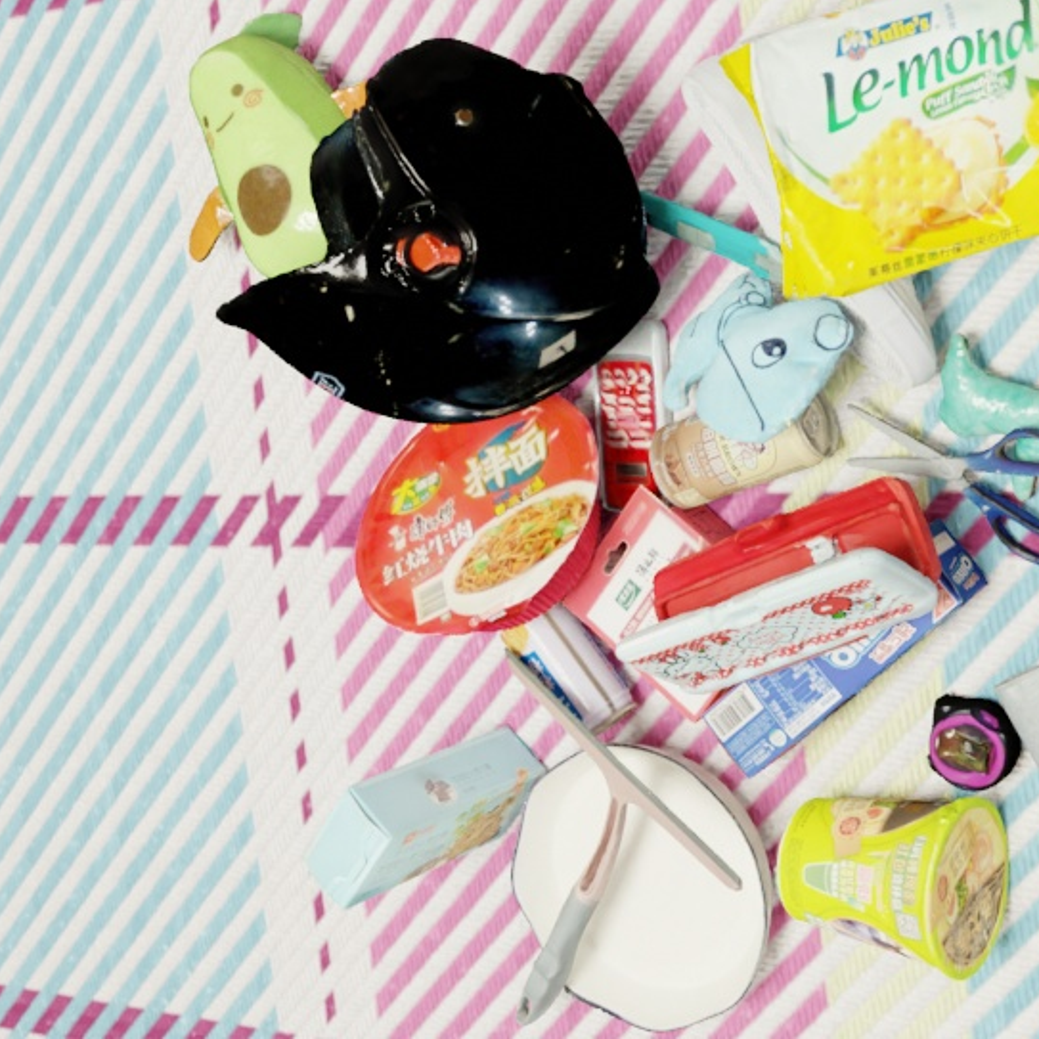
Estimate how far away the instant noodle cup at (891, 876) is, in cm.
112.5
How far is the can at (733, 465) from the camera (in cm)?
115.2
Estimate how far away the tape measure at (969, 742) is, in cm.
111.8
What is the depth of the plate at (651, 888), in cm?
123.7
